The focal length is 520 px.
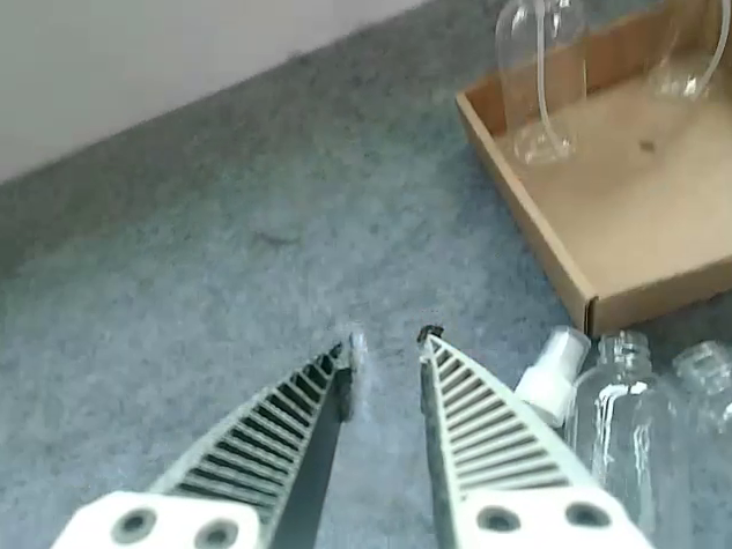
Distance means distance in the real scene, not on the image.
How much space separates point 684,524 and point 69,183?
0.48 m

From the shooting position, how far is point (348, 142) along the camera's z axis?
364mm

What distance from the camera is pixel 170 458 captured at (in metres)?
0.28

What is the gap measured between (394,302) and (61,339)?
233 millimetres

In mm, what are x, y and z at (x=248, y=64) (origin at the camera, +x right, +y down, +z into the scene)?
(-98, -176, 437)

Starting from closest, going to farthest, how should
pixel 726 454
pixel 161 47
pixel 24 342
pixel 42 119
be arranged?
pixel 726 454 < pixel 24 342 < pixel 161 47 < pixel 42 119

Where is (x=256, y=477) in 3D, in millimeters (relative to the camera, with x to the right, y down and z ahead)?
(-19, 35, 90)

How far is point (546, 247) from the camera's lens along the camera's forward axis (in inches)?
9.23

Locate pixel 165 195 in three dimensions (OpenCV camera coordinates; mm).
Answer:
(-151, -60, 396)

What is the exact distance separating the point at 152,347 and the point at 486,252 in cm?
21.1

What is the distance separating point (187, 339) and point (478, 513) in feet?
0.90

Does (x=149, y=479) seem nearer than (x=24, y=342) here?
Yes

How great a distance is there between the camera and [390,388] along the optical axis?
261 millimetres

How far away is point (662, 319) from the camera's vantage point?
236 millimetres

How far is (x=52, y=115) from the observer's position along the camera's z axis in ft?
1.45

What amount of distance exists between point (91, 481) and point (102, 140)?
0.30 meters

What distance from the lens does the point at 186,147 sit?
1.377 feet

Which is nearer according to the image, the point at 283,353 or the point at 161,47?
the point at 283,353

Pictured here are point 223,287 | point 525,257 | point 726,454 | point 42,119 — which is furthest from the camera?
point 42,119

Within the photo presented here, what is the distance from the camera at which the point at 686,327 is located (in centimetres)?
23.1

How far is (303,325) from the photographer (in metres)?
0.30

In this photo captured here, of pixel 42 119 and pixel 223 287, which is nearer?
pixel 223 287
